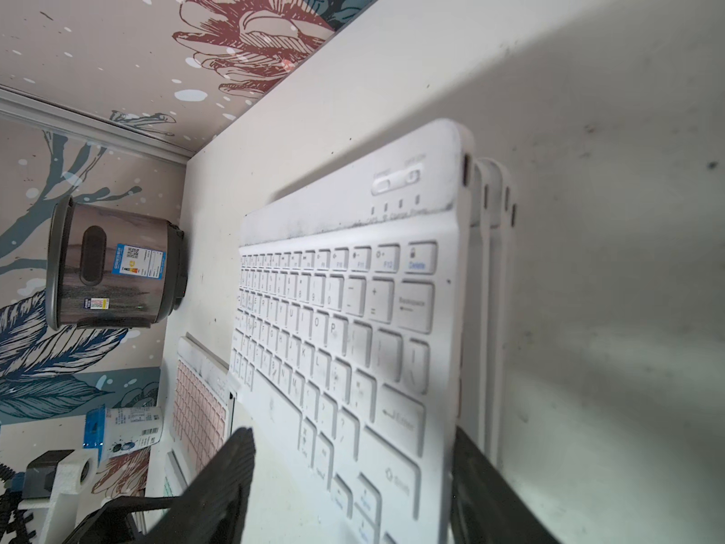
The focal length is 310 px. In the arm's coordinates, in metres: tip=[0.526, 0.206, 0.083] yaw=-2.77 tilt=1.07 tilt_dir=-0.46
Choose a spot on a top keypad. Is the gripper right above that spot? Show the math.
Top keypad: at (339, 338)
Where the gripper would land: (379, 436)
Offset right in the picture: about -0.027 m
Offset up in the picture: about 0.031 m
Picture right, in the arm's axes = (cos(yaw), sin(yaw)) = (cos(-2.77), sin(-2.77)) = (-0.932, -0.363)
Picture up, in the arm's axes = (-sin(yaw), cos(yaw)) = (0.363, -0.932)
Move = offset right * picture right + offset up * picture up = -0.027 * (-0.932, -0.363) + 0.031 * (0.363, -0.932) = (0.036, -0.019) m
Target = tip + move = (0.526, 0.206) + (0.036, -0.019) = (0.562, 0.187) m
Length of the move = sqrt(0.036^2 + (-0.019)^2) = 0.041 m
Lined up (within 0.02 m)? 0.041 >= 0.02, so no
